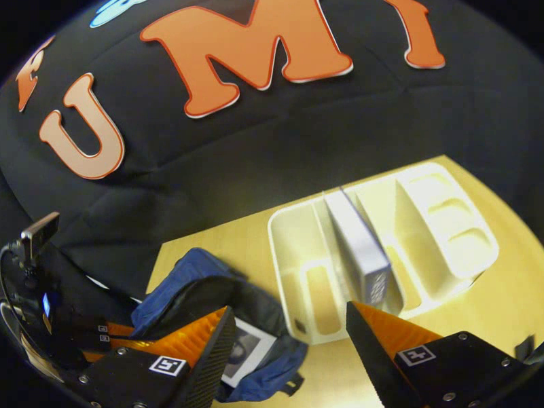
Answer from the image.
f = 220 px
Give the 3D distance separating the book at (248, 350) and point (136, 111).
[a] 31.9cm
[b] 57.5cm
b
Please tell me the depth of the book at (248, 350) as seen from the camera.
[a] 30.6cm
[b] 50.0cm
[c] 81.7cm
a
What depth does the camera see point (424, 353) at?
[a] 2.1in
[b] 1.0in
a
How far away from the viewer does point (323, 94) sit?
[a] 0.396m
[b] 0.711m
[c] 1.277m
a
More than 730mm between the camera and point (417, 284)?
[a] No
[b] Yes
a
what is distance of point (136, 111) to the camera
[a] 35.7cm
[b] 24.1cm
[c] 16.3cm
a
